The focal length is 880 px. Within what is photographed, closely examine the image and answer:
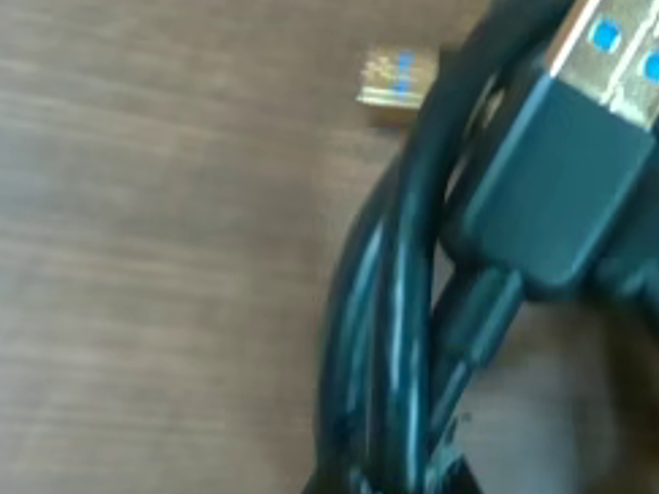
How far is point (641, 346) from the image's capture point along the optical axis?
6.56 inches

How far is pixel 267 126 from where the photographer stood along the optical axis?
0.501 ft

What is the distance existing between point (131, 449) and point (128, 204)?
3.8 centimetres

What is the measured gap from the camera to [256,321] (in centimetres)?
14.7

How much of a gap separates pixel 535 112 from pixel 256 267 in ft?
0.192

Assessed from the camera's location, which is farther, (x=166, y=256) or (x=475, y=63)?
(x=166, y=256)

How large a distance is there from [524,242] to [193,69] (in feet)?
0.229

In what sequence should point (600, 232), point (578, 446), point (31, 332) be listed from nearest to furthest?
point (600, 232) < point (31, 332) < point (578, 446)

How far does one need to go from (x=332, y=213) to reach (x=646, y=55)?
0.062m

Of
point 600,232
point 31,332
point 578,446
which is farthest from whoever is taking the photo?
point 578,446

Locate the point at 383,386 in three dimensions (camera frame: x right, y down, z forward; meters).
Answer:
(0.006, 0.015, 0.095)

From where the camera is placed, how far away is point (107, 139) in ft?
0.476

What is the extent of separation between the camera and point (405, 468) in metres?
0.091

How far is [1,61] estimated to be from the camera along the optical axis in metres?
0.142

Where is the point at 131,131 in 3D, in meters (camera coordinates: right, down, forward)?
(-0.032, -0.019, 0.146)

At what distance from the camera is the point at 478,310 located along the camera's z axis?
0.109m

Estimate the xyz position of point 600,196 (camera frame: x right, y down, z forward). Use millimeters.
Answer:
(35, -6, 110)

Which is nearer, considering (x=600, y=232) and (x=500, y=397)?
(x=600, y=232)

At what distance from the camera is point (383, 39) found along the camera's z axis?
16.2 cm

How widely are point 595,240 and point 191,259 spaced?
0.217 feet

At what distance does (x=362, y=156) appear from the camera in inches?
6.17

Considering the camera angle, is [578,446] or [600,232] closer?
[600,232]
